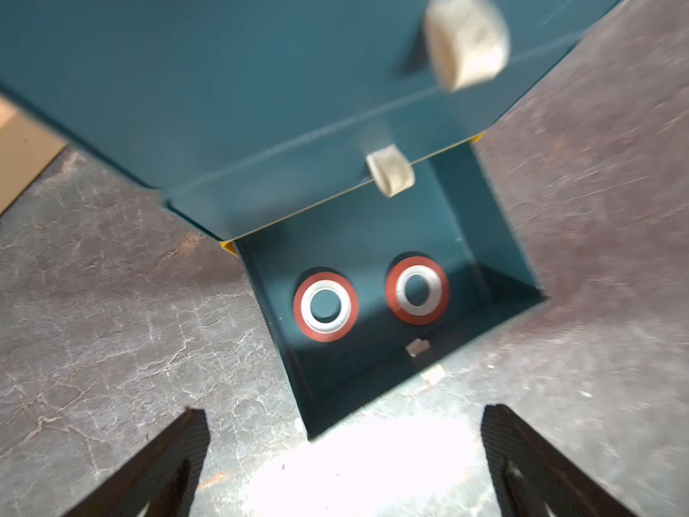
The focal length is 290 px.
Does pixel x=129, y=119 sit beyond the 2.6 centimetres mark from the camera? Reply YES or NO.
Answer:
YES
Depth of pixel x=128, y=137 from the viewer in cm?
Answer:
It's about 6.7 centimetres away.
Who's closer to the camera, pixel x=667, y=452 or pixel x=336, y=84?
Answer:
Pixel x=336, y=84, I think.
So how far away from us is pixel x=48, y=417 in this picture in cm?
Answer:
It's roughly 21.0 centimetres from the lens.
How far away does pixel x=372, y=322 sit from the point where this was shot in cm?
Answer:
That's 24.7 centimetres.
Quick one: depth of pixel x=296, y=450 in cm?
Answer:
22.8 centimetres.
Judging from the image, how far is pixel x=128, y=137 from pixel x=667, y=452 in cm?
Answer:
Roughly 44.5 centimetres.
